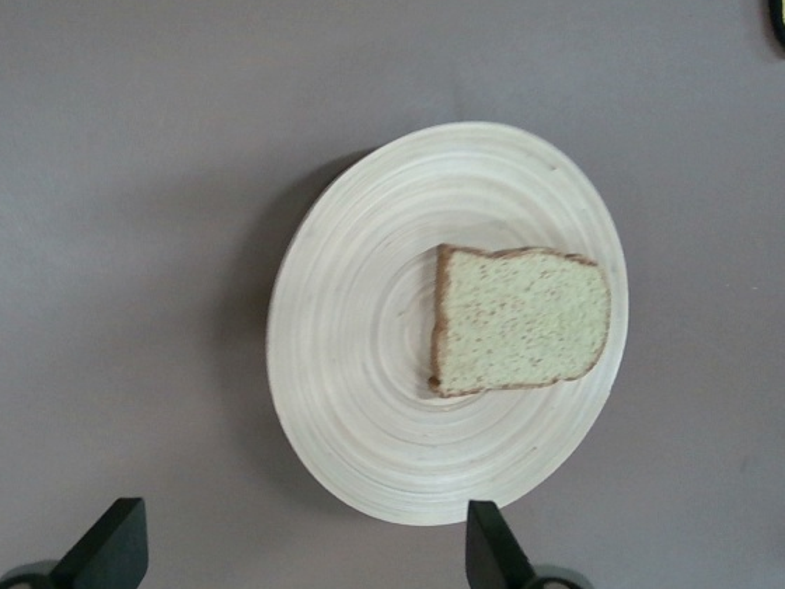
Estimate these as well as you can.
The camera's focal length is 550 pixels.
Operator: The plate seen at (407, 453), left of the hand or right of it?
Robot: right
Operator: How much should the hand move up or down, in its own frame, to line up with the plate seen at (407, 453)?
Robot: down by 0.060 m
